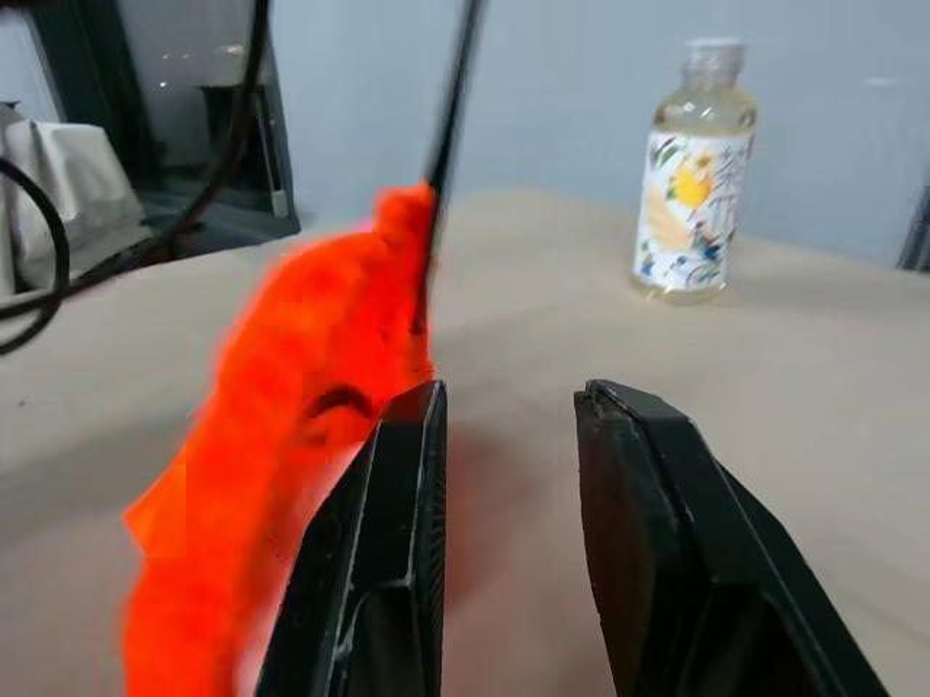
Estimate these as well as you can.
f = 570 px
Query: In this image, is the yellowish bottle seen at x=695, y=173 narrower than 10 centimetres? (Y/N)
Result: Y
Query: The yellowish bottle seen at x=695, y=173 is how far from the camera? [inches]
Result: 14.7 inches
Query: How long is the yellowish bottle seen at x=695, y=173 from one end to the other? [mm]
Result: 173 millimetres
